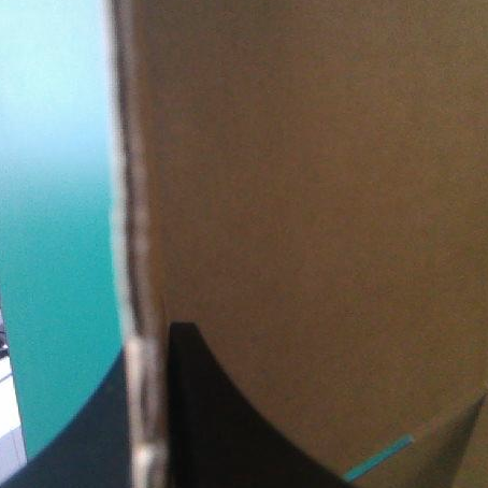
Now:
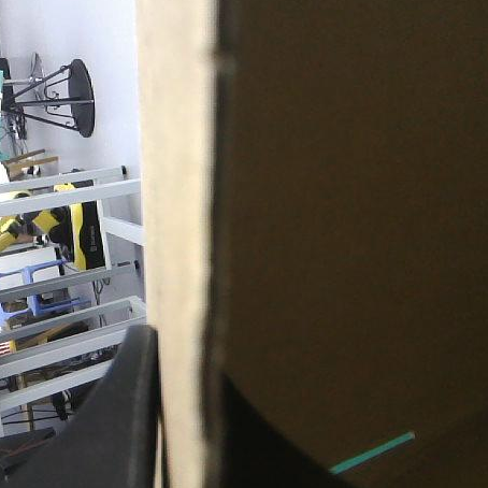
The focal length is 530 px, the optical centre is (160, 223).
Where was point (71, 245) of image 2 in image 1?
out of view
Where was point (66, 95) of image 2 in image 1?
out of view
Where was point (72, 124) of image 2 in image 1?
out of view
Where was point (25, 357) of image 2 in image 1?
out of view
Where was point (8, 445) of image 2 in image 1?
out of view
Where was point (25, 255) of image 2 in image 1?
out of view
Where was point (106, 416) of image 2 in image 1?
on the gripper
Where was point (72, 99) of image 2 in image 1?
out of view
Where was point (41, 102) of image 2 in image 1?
out of view
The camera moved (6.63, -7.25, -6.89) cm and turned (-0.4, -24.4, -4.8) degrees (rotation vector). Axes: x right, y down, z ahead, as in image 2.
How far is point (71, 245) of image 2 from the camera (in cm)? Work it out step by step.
Same point in image 1: out of view, so can't triangulate
Depth by eye ≈ 343.1 cm
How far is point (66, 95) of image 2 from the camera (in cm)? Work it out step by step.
Same point in image 1: out of view, so can't triangulate
Depth by eye ≈ 333.3 cm
